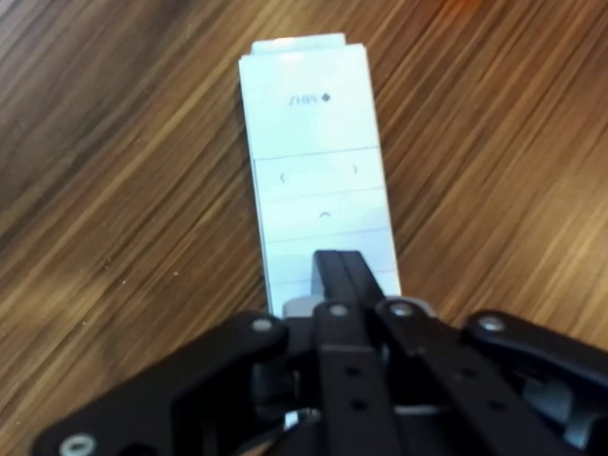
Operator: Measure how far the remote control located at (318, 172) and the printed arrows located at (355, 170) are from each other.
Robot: Somewhere around 1.2 cm.
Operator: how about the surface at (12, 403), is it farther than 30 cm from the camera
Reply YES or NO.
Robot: NO
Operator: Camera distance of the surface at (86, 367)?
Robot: The surface at (86, 367) sits about 17.9 cm away.
